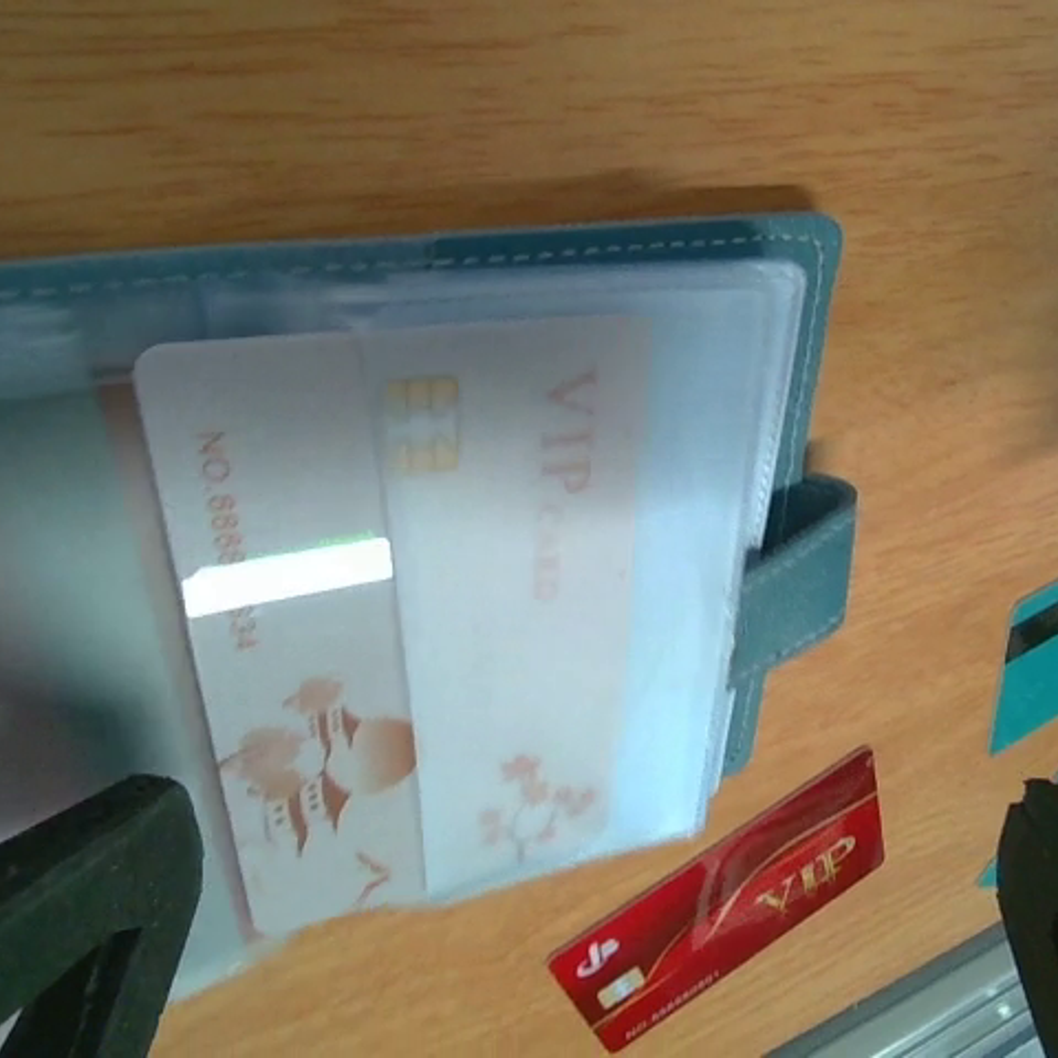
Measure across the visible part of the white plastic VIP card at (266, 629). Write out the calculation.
True size ≈ 2.3 cm
Endpoints: (192, 645), (395, 604)
Apparent size = sqrt((395 - 192)^2 + (645 - 604)^2) = 207 px
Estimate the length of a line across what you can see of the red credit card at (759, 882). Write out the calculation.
True size ≈ 8.4 cm
Endpoints: (578, 1007), (876, 803)
Apparent size = sqrt((876 - 578)^2 + (1007 - 803)^2) = 361 px
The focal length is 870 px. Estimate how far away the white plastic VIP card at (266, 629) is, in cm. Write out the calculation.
Distance = focal length * true size / apparent size = 870 * 2.3 / 207 = 9.7 cm
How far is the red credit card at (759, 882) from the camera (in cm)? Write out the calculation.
Distance = focal length * true size / apparent size = 870 * 8.4 / 361 = 20.2 cm
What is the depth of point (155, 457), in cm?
8.5
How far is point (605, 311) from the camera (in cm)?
9.8
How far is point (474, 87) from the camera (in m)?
0.093
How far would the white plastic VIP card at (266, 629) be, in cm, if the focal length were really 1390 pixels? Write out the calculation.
Distance = focal length * true size / apparent size = 1390 * 2.3 / 207 = 15.4 cm
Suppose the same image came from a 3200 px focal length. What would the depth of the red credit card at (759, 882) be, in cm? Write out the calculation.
Distance = focal length * true size / apparent size = 3200 * 8.4 / 361 = 74.5 cm
